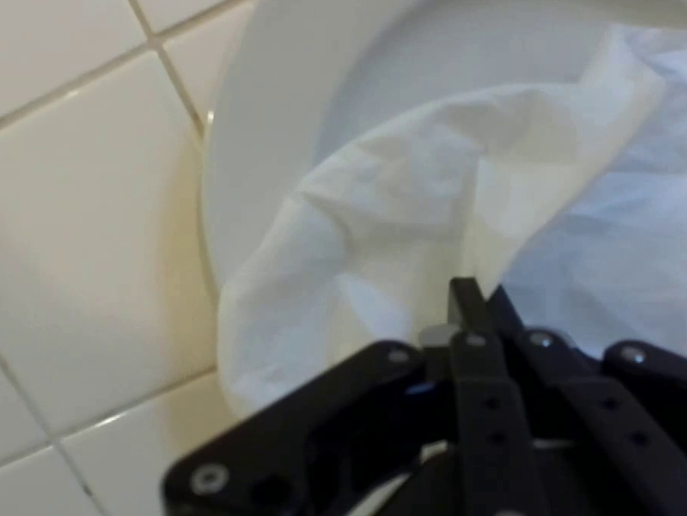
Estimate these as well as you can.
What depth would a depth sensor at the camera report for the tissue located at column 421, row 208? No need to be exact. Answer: 171 mm.
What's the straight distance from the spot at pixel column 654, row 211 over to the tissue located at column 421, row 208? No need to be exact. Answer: Looks like 73 mm.
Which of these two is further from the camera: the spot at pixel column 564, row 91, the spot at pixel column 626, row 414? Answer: The more distant is the spot at pixel column 564, row 91.
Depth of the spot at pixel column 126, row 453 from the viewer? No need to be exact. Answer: That's 231 mm.
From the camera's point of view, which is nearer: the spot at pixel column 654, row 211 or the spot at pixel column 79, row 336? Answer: The spot at pixel column 654, row 211 is in front.
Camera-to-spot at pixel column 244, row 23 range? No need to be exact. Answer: Roughly 170 mm from the viewpoint.
